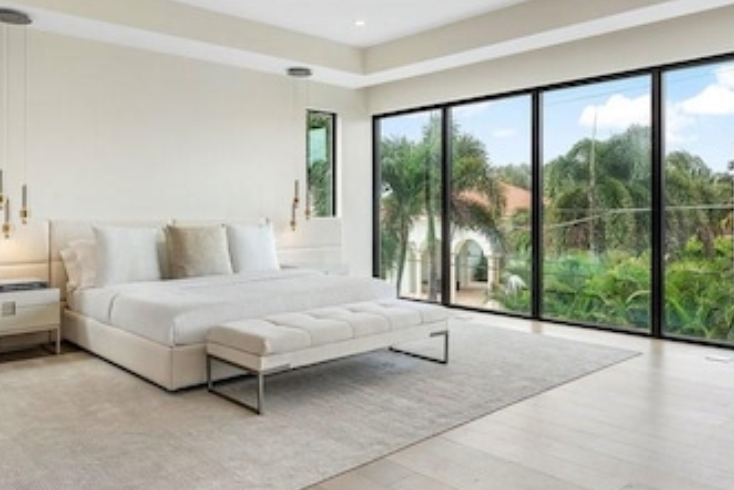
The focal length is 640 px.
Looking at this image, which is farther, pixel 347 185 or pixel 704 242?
pixel 347 185

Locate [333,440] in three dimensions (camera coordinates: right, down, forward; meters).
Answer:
(-0.17, 0.99, 3.32)

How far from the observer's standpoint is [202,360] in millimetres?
4177

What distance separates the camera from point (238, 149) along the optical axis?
6.92m

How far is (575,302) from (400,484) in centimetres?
406

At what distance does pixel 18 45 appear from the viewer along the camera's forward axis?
17.3 ft

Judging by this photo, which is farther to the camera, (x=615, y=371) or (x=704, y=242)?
(x=704, y=242)

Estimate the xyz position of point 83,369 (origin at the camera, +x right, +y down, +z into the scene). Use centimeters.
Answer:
(-207, 90, 468)

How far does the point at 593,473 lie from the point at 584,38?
4403 mm

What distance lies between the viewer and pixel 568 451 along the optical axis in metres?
3.18

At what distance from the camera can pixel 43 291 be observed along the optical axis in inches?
195

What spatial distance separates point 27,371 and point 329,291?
225 centimetres

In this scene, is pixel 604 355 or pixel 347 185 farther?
pixel 347 185

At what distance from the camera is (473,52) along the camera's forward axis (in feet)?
20.1

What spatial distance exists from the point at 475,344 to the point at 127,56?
165 inches

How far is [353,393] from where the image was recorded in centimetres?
412

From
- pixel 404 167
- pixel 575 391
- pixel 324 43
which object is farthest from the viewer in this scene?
pixel 404 167

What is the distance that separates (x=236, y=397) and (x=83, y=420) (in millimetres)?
872

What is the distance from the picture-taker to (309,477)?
9.44ft

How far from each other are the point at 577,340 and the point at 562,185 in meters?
1.66

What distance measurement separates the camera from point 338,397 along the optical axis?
403 centimetres

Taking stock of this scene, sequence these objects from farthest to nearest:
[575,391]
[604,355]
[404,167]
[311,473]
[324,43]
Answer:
[404,167] > [324,43] > [604,355] > [575,391] > [311,473]

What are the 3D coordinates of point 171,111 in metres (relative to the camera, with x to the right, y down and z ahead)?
(-1.97, -1.35, 6.33)
